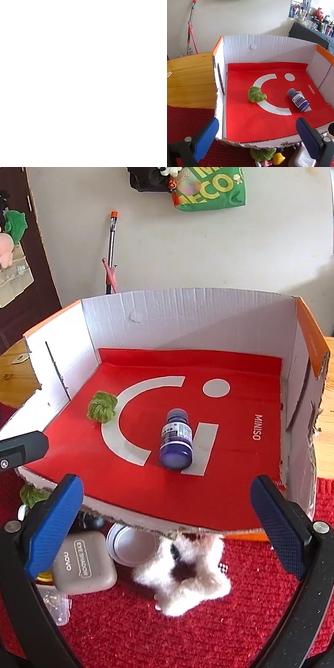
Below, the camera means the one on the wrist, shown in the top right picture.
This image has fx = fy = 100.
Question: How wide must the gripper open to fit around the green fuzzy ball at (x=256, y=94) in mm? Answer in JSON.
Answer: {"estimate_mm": 31}

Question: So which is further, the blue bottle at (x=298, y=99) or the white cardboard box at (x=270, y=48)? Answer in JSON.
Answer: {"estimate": "white cardboard box"}

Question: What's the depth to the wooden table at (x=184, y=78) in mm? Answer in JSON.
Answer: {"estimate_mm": 259}

